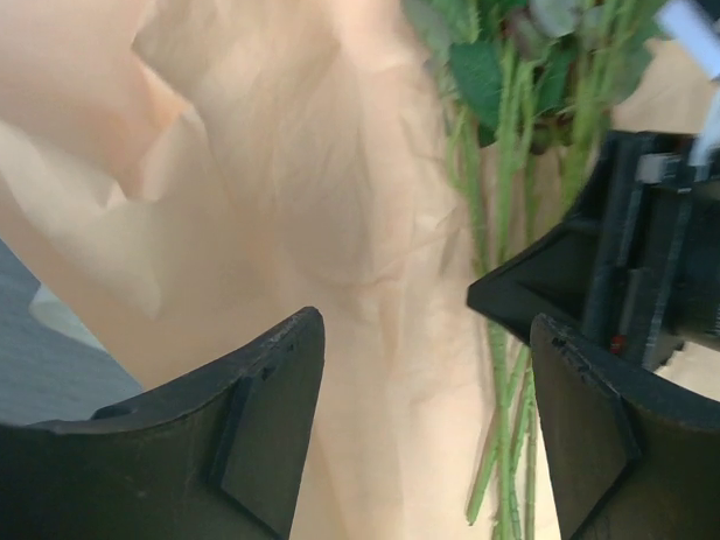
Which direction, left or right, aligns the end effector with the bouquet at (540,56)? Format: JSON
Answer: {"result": "right"}
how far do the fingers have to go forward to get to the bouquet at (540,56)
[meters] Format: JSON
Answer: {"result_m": 0.166}
